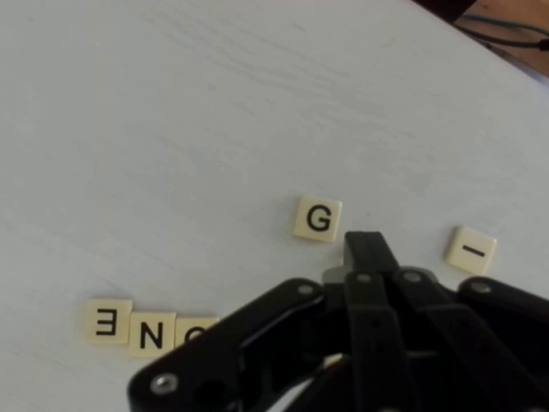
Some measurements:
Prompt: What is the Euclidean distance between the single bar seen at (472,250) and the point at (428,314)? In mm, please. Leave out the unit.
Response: 102

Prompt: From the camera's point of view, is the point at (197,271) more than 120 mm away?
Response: Yes.

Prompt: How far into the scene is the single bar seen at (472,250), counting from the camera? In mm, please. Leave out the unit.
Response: 188

